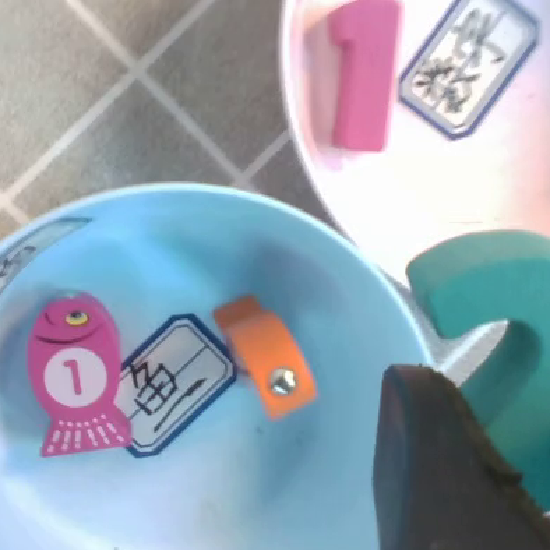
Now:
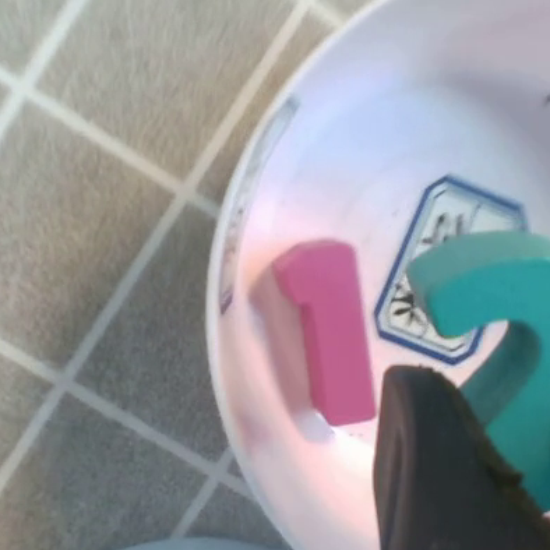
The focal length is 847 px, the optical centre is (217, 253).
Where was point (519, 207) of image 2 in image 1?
[538, 22]
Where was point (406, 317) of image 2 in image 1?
[424, 89]
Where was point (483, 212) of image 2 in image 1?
[507, 19]
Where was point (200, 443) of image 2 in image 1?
[234, 151]
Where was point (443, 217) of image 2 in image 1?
[474, 12]
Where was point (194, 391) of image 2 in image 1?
[240, 106]
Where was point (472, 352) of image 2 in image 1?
[469, 132]
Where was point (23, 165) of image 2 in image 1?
out of view
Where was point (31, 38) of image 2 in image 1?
out of view
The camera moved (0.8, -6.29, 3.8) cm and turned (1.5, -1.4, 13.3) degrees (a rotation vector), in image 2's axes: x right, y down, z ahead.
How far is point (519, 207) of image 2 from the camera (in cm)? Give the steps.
Match in image 1: (538, 22)
Lens distortion: small
Corrected for the turn = (538, 22) rotated by (-1.5, 1.4, -13.3) degrees = (500, -26)
Shift in y = -26 − 207 = -233 px
Pixels from centre = -26 − 253 = -279 px
Depth = (focal length × move down − pixels from centre × move ahead) ÷ shift = (847 × (-6.29) − (-279) × 3.8) ÷ (-233) = (-5327.63 − (-1060.2)) ÷ (-233) = -4267.43 ÷ (-233) = 18.3 cm
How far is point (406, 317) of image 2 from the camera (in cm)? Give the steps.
Match in image 1: (424, 89)
Lens distortion: small
Corrected for the turn = (424, 89) rotated by (-1.5, 1.4, -13.3) degrees = (404, 65)
Shift in y = 65 − 317 = -252 px
Pixels from centre = 65 − 253 = -188 px
Depth = (focal length × move down − pixels from centre × move ahead) ÷ shift = (847 × (-6.29) − (-188) × 3.8) ÷ (-252) = (-5327.63 − (-714.4)) ÷ (-252) = -4613.23 ÷ (-252) = 18.3 cm
